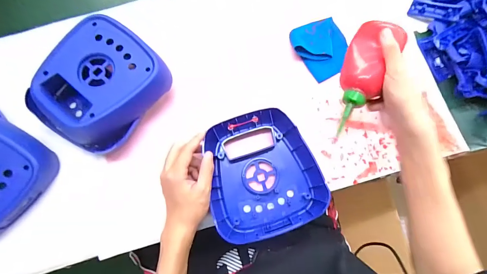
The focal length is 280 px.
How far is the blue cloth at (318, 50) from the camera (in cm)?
47.9
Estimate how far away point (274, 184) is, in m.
0.398
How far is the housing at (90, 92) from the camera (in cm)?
43.2
